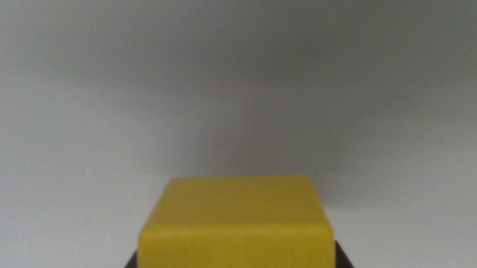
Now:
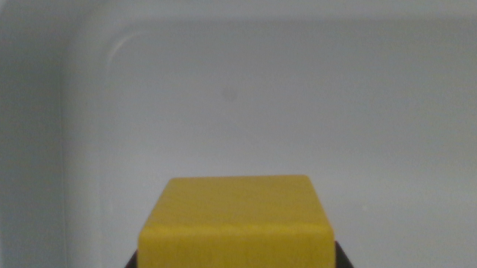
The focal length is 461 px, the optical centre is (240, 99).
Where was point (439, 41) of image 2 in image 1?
out of view
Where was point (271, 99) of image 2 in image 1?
[317, 140]
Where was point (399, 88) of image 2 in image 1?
out of view
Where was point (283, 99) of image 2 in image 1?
[344, 141]
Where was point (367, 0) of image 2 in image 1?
out of view
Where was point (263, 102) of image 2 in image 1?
[297, 147]
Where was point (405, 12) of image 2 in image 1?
out of view
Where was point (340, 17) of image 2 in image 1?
out of view
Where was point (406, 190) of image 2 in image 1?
out of view
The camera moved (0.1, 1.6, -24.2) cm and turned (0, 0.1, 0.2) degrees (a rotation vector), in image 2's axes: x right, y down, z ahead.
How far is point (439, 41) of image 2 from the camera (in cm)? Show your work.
In image 1: out of view, so can't triangulate
Depth ≈ 41.1 cm
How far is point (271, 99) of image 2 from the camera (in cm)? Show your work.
In image 1: (317, 140)
Lens distortion: small
Corrected for the turn = (317, 140) rotated by (0, -0.1, -0.2) degrees = (316, 140)
Disparity in x = 316 − 271 = 45 px
Pixels from centre = 316 − 240 = 76 px
Depth = (focal length × move right − pixels from centre × move ahead) ÷ disparity = (461 × 0.1 − 76 × (-24.2)) ÷ 45 = (46.1 − (-1839.2)) ÷ 45 = 1885.3 ÷ 45 = 41.9 cm
